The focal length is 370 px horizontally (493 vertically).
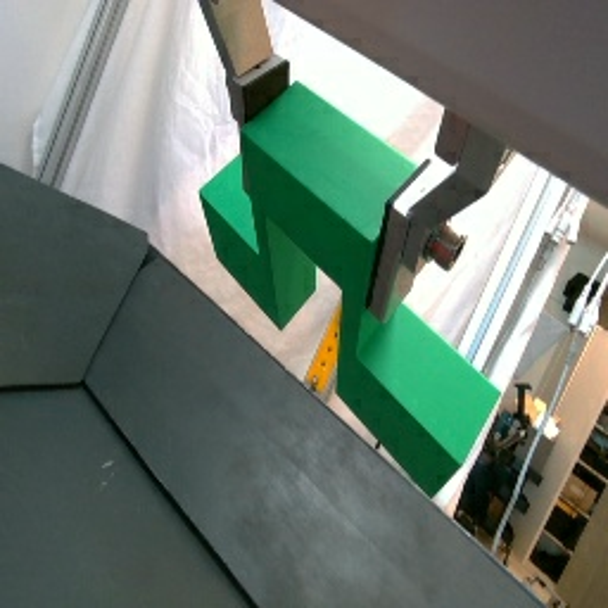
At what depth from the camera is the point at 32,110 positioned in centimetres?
87.0

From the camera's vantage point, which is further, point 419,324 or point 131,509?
point 131,509

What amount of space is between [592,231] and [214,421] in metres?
5.526

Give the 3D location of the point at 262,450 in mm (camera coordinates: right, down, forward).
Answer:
(-44, 138, 477)

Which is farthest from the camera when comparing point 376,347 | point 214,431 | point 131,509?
point 214,431

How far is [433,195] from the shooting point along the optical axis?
0.298 ft

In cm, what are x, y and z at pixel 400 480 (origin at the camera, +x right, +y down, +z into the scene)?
(13.0, 16.5, 46.8)

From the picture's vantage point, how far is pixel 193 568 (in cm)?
38.5

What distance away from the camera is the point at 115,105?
819 mm

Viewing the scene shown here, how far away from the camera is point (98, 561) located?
12.97 inches

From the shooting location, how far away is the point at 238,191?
19.0cm

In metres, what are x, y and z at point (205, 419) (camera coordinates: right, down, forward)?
(-0.122, 0.113, 0.495)

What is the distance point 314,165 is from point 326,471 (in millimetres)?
397

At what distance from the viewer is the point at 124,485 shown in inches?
16.45

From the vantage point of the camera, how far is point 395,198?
9.9cm

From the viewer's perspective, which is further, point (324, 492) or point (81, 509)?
point (324, 492)

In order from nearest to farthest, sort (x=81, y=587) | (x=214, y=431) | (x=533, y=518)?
(x=81, y=587)
(x=214, y=431)
(x=533, y=518)

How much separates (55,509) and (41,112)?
32.49 inches

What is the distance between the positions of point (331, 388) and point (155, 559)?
30.3 centimetres

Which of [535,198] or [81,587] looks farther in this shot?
[535,198]

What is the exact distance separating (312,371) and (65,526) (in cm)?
34.6

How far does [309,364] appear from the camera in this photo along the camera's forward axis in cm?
62.2

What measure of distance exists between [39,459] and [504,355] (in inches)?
22.58
